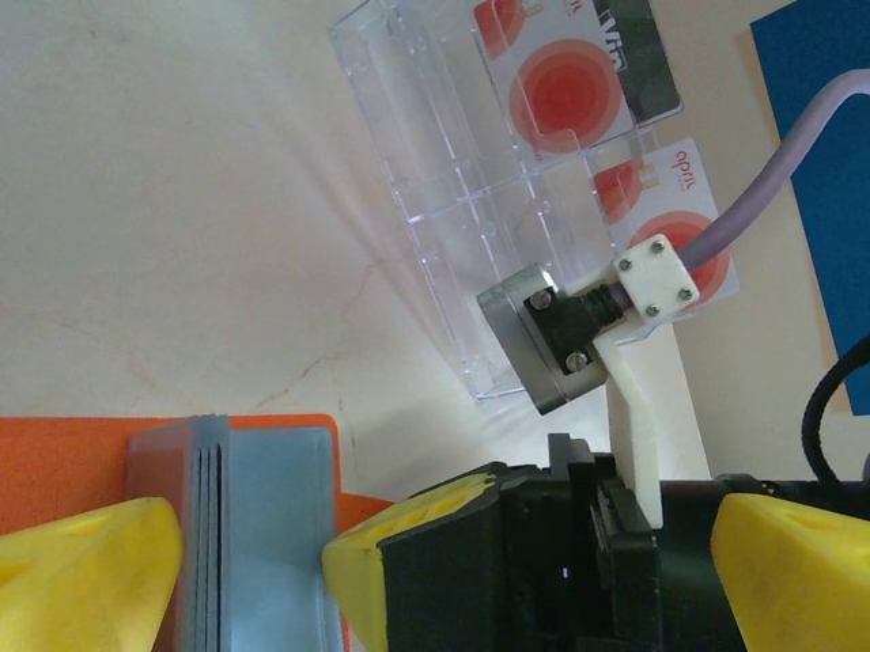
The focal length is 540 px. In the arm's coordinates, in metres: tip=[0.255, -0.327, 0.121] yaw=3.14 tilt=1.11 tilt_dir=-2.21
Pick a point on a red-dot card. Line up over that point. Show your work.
Red-dot card: pixel (551, 64)
Going straight down, the gripper lands at: (225, 525)
Offset right in the image ~ 0.114 m
Offset up in the image ~ 0.212 m
Image right, in the arm's axes = (cos(yaw), sin(yaw)) = (cos(3.14), sin(3.14)) = (-1.000, 0.002)
Image up, in the arm's axes = (-sin(yaw), cos(yaw)) = (-0.002, -1.000)
Move = offset right * image right + offset up * image up = 0.114 * (-1.000, 0.002) + 0.212 * (-0.002, -1.000) = (-0.114, -0.212) m
Target = tip + move = (0.255, -0.327) + (-0.114, -0.212) = (0.141, -0.539) m
Length of the move = sqrt((-0.114)**2 + (-0.212)**2) = 0.241 m
Lined up before moving (within 0.02 m)? 0.241 >= 0.02, so no
